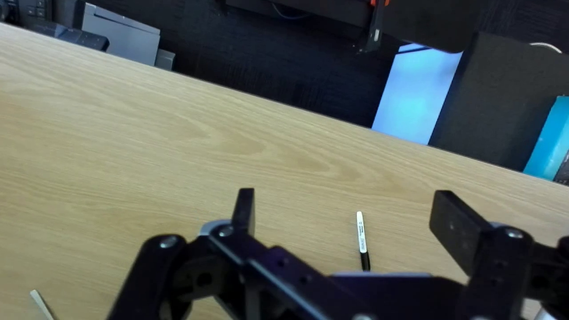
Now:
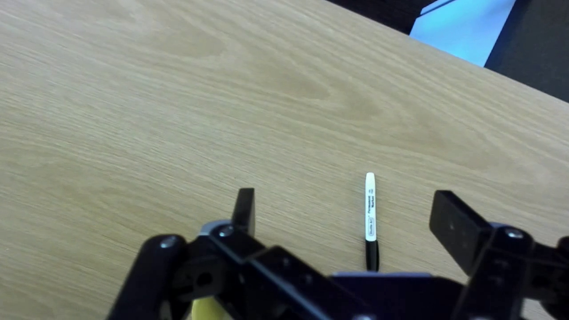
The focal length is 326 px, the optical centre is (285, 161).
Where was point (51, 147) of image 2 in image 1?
[162, 213]
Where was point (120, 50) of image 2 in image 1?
[202, 154]
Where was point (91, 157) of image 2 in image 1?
[187, 216]
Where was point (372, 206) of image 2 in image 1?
[362, 231]
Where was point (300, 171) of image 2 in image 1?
[315, 213]
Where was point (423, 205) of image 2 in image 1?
[394, 227]
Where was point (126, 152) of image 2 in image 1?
[208, 211]
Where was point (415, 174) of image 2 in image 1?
[387, 210]
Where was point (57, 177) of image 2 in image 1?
[166, 230]
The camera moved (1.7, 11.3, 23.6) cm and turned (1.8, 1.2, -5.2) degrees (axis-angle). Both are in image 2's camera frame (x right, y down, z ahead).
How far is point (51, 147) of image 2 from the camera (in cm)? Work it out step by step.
In image 1: (162, 213)
Lens distortion: small
Without the rotation = (162, 213) rotated by (-1.8, -1.2, 5.2) degrees = (149, 212)
Disparity in x = 149 − 51 = 98 px
Pixels from centre = 149 − 285 = -136 px
Depth = (focal length × move right − pixels from centre × move ahead) ÷ disparity = (326 × 1.7 − (-136) × 23.6) ÷ 98 = (554.2 − (-3209.6)) ÷ 98 = 3763.8 ÷ 98 = 38.4 cm
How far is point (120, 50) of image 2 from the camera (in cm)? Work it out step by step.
In image 1: (202, 154)
Lens distortion: small
Without the rotation = (202, 154) rotated by (-1.8, -1.2, 5.2) degrees = (195, 156)
Disparity in y = 156 − 50 = 106 px
Pixels from centre = 156 − 161 = -5 px
Depth = (focal length × move down − pixels from centre × move ahead) ÷ disparity = (326 × 11.3 − (-5) × 23.6) ÷ 106 = (3683.8 − (-118)) ÷ 106 = 3801.8 ÷ 106 = 35.9 cm
